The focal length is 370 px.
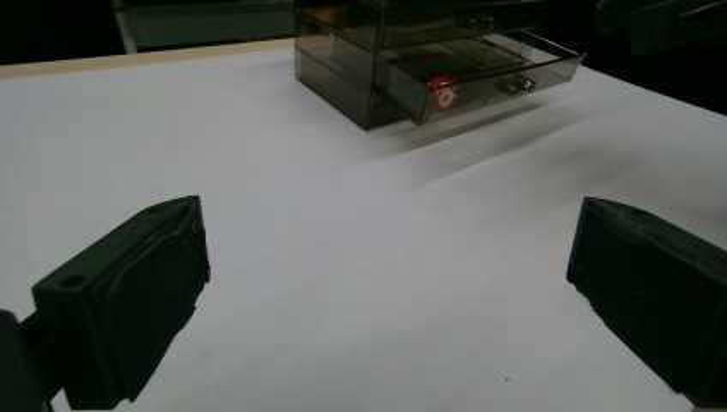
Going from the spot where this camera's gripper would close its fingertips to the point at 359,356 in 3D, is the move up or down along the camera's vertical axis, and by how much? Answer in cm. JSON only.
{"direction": "down", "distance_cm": 6.8}

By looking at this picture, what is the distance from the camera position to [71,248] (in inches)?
7.97

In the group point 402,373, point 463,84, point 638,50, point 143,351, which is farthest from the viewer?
point 463,84

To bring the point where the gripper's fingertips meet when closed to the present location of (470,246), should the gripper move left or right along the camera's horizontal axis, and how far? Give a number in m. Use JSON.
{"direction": "right", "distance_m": 0.059}

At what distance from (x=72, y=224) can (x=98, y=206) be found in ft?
0.057

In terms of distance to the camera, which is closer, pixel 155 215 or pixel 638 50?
pixel 155 215

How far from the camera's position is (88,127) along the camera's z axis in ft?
0.966

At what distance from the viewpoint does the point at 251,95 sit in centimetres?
37.1

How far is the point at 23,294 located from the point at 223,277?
0.092m

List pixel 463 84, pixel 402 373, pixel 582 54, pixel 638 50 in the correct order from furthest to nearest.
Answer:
pixel 582 54 > pixel 463 84 > pixel 638 50 > pixel 402 373

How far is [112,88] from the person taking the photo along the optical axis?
13.80 inches

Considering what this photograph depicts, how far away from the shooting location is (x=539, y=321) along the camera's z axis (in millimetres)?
200

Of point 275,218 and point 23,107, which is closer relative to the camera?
point 275,218

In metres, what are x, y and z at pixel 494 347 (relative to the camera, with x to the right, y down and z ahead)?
(0.065, 0.070, 0.185)

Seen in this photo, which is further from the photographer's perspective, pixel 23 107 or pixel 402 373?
pixel 23 107

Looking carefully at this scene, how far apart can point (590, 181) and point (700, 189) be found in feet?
0.338

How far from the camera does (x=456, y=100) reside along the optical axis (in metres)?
0.300

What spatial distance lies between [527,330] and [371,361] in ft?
0.281

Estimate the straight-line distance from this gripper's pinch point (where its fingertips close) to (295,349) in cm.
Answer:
9.8

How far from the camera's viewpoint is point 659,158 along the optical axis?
363 millimetres

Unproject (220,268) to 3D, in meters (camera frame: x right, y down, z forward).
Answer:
(-0.079, 0.034, 0.204)

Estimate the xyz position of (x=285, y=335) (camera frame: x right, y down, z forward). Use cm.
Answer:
(-3.7, 6.2, 17.7)

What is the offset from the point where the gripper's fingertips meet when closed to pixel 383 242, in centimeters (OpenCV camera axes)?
(0.2, 2.1, 12.1)

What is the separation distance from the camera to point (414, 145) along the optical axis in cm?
32.9

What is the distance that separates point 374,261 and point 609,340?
0.132 meters

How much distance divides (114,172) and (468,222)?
0.248 meters

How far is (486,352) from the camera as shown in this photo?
18.2 cm
